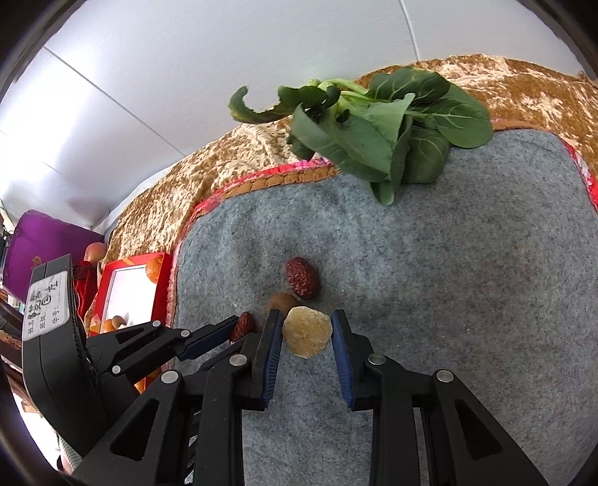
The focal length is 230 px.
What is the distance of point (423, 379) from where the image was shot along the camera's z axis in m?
0.067

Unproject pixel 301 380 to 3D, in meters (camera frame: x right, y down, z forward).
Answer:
(-0.003, 0.083, 0.138)

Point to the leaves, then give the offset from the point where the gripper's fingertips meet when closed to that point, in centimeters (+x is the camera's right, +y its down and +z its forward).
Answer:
[385,131], offset (4.5, -10.9, -1.6)

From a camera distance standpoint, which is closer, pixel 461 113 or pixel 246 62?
pixel 461 113

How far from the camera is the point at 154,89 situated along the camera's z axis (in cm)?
20.4

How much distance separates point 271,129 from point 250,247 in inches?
6.21

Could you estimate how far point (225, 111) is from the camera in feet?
0.863

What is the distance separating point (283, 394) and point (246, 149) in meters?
0.260

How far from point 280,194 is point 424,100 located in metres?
0.139

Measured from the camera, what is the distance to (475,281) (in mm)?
106

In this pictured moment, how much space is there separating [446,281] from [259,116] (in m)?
0.150

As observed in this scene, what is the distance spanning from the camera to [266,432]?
129 mm

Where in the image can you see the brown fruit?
(282,301)

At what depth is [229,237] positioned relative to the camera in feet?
0.644

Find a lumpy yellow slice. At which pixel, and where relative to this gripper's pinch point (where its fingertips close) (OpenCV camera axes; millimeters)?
(307, 331), offset (0, -1, -23)

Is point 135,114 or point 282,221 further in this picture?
point 135,114

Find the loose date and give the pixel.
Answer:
(302, 282)

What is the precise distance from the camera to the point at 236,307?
0.184m

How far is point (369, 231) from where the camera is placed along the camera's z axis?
0.142 m

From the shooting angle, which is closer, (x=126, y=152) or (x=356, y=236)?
(x=356, y=236)

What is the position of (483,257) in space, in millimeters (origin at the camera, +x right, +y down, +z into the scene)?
(103, 0, 105)
